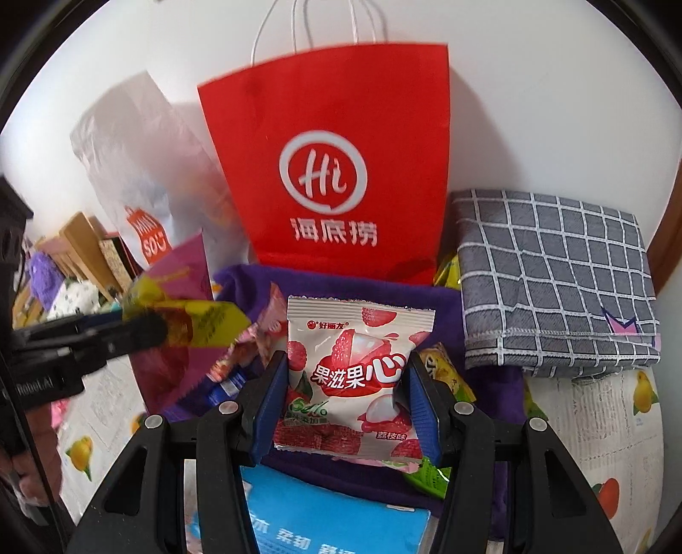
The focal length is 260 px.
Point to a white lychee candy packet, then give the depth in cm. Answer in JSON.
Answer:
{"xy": [354, 375], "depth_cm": 10.3}

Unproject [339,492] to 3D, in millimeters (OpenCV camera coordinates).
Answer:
(-4, 133, 135)

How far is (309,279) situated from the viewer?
30.5 cm

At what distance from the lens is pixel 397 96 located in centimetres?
15.6

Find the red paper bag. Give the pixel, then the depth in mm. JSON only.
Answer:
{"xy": [337, 171], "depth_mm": 215}

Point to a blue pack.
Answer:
(333, 520)

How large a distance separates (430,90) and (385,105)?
0.037m

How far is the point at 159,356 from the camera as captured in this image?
124mm

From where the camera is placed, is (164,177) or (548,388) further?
(164,177)

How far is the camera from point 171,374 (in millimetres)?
127

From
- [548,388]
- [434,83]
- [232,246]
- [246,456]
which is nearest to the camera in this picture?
[246,456]

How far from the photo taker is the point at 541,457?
0.046m

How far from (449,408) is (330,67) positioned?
225mm

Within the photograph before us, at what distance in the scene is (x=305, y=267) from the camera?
319mm

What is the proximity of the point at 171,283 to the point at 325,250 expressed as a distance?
7.24 inches

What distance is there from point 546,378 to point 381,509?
0.214 meters

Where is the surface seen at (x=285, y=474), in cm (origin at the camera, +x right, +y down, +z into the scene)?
(-4.3, 13.0, 15.0)

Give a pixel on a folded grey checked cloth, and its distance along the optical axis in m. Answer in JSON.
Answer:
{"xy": [554, 281], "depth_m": 0.226}

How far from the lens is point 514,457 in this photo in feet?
0.193

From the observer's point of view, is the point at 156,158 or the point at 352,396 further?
the point at 156,158

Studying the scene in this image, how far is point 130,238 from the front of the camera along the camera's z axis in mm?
319
